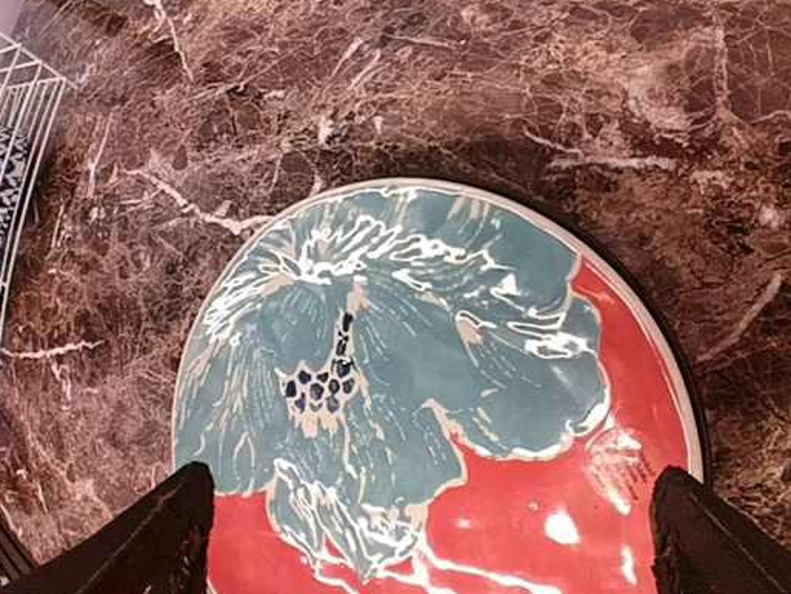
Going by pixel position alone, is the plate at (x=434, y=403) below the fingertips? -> Nope.
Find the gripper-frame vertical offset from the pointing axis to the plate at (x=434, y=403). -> Down by 1.6 inches.
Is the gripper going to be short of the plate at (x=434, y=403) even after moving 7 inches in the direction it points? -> Nope.
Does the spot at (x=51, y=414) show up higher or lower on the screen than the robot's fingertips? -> Higher.
